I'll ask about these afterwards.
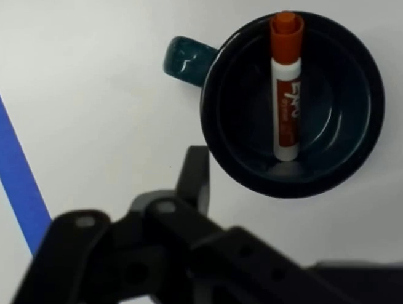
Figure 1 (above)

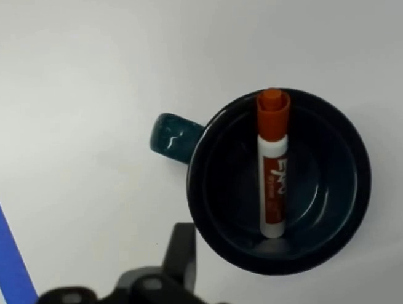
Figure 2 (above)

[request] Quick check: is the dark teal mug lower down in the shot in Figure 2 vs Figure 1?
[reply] Yes.
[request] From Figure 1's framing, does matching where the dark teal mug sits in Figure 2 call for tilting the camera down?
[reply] No.
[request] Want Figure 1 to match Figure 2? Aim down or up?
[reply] Up.
